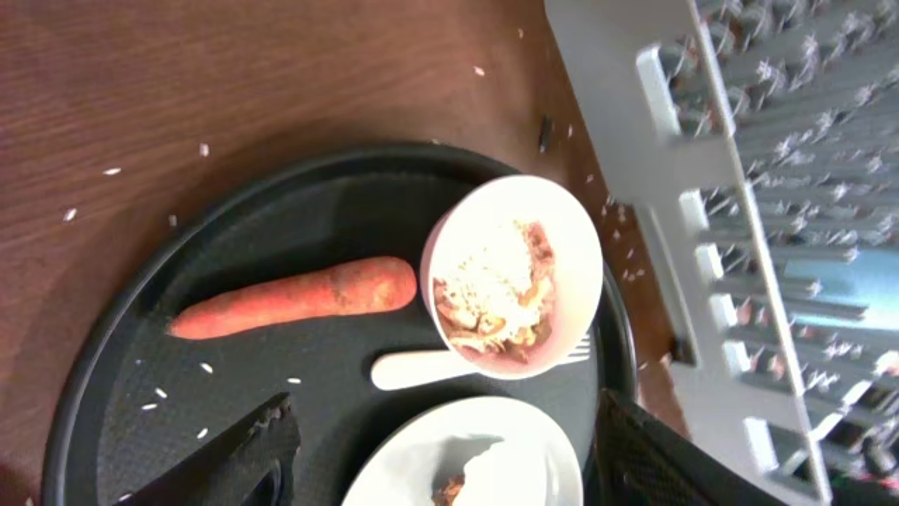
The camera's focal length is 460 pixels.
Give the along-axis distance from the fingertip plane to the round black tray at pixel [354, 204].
0.189 m
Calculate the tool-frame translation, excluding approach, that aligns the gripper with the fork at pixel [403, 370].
0.030 m to the left; 0.122 m down
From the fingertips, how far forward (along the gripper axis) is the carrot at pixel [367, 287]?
0.147 m
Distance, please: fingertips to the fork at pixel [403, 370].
0.201 m
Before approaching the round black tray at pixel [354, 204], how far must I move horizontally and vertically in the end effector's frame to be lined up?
0.058 m to the left; 0.022 m down
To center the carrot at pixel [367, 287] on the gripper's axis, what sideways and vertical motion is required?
0.046 m to the left; 0.055 m down
